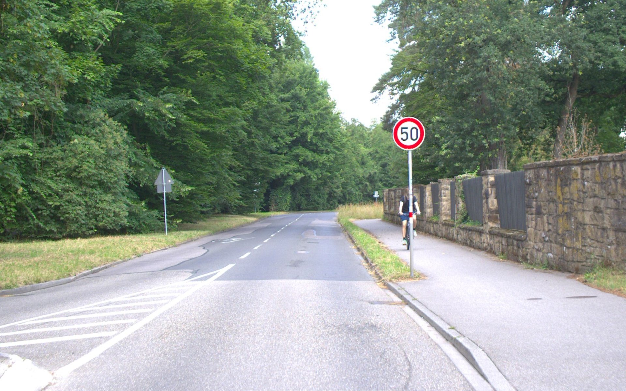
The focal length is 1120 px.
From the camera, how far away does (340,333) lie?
1194cm

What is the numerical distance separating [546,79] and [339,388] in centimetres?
3812

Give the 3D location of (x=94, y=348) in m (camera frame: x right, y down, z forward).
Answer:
(-2.05, 1.48, 10.58)

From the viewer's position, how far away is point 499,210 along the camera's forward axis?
27.5m

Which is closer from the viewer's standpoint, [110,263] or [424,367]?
[424,367]

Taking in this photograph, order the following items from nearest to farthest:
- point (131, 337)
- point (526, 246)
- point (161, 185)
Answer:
1. point (131, 337)
2. point (526, 246)
3. point (161, 185)

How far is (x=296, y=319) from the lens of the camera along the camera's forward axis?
13.4 m

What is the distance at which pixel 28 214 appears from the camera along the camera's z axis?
4156 cm

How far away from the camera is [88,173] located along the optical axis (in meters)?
41.2

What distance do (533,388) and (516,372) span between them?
2.22 ft

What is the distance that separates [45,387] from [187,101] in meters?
43.5

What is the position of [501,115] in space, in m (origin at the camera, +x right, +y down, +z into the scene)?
(8.00, -3.16, 46.93)

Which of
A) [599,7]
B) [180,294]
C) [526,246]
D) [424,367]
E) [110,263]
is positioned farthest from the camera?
[599,7]

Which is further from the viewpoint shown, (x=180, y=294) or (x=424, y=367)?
(x=180, y=294)

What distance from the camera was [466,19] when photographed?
4598 cm

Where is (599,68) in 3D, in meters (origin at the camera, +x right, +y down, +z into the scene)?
(14.04, -5.94, 54.34)

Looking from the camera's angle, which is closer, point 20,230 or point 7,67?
point 7,67

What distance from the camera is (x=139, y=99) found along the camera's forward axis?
48.6 meters

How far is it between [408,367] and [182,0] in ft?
152

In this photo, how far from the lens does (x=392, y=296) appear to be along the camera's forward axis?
16887mm

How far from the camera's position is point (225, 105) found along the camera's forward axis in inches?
2460

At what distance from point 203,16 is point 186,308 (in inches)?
1616

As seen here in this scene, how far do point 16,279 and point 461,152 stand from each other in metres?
27.2
